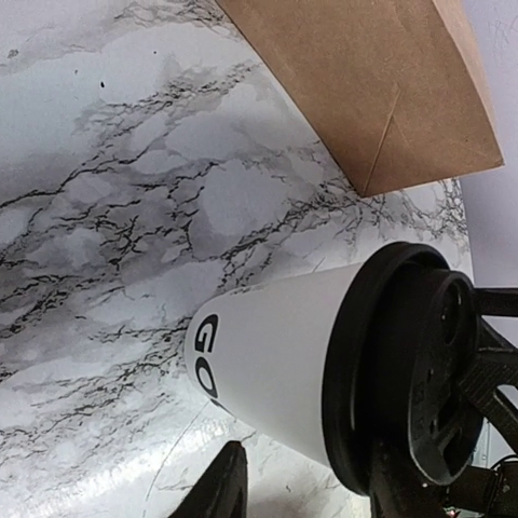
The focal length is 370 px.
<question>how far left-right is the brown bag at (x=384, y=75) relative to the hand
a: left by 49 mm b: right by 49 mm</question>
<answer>b: right by 49 mm</answer>
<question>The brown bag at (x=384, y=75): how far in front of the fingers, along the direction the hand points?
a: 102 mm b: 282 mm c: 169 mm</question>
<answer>c: 169 mm</answer>
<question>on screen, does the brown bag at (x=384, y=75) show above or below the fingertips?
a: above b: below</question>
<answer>a: above</answer>
